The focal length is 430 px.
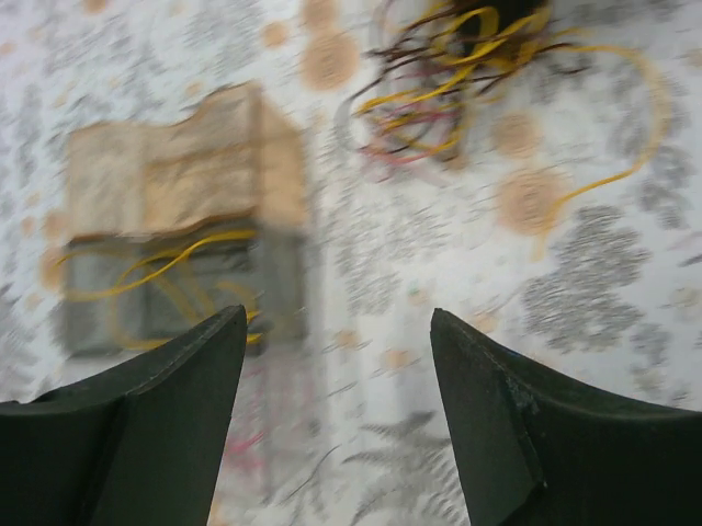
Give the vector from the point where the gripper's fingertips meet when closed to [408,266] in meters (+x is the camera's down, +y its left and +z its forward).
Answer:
(-0.018, -0.044, 0.128)

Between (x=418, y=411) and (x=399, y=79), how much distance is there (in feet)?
0.71

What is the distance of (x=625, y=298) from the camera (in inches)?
9.17

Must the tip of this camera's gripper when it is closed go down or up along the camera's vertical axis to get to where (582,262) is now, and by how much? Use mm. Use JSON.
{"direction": "up", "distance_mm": 21}

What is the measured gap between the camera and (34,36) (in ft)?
1.41

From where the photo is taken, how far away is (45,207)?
1.336 feet

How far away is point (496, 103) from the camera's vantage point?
0.26 meters

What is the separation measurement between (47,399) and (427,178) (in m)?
0.24

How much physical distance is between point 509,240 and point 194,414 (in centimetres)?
21.3

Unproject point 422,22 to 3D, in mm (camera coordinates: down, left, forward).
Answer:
(-160, -53, 279)

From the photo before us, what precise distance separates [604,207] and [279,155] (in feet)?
0.66

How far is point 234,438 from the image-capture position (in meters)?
0.32

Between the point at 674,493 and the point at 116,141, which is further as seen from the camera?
the point at 116,141

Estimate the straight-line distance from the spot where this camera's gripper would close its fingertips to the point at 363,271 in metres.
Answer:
0.14

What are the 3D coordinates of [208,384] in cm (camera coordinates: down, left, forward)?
(3.0, 3.4, 10.9)

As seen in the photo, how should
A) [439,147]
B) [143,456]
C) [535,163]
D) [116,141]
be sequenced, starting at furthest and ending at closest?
[116,141], [439,147], [535,163], [143,456]

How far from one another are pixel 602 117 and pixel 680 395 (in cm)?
15.6

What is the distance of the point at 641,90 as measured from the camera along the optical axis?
9.33 inches

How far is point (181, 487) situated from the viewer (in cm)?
9.1

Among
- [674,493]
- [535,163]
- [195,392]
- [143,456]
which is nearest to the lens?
[674,493]

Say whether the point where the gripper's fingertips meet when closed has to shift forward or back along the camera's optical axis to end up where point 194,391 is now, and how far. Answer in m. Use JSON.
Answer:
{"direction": "back", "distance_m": 0.052}

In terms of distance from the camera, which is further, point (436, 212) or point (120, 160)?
point (120, 160)

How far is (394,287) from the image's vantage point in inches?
11.01

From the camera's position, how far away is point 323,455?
289mm

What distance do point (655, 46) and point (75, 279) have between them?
1.284 ft

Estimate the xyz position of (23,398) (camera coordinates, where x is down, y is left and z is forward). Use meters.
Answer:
(0.124, 0.300, 0.400)
